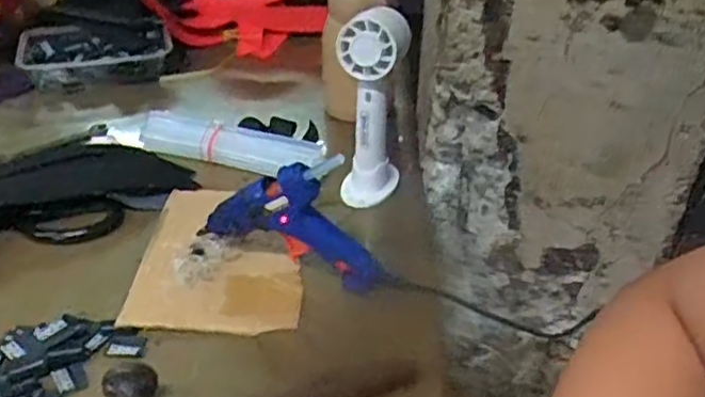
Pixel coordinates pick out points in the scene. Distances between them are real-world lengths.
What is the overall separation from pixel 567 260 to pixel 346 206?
20.1cm

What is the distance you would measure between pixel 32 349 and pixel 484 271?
376 mm

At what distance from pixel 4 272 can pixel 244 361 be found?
21.3 centimetres

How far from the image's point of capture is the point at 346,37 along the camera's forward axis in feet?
1.908

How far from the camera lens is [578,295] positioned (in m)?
0.637

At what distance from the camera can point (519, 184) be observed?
568mm

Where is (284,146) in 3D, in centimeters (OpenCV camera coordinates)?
(-6.5, -4.9, 66.7)

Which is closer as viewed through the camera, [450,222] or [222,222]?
[222,222]

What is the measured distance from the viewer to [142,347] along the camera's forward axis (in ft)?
1.578

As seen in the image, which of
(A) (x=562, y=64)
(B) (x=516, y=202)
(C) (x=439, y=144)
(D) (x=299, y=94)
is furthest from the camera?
(D) (x=299, y=94)

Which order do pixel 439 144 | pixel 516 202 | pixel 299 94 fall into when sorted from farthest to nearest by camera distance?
pixel 299 94 → pixel 439 144 → pixel 516 202

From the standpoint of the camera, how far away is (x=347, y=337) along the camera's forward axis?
485mm

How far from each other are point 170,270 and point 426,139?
264 millimetres

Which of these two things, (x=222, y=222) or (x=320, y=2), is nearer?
(x=222, y=222)

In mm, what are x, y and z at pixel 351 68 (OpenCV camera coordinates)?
(-1, -110, 595)

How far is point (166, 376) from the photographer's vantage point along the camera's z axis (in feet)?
1.519

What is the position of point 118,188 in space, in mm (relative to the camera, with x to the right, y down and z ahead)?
(-207, -9, 618)

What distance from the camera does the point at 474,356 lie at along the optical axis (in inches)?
27.34

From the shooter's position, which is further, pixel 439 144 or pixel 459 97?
pixel 439 144

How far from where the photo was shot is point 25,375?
449 mm

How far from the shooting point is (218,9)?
966 millimetres

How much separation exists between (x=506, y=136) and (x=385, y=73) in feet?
0.373

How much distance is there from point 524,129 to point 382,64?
0.128 meters
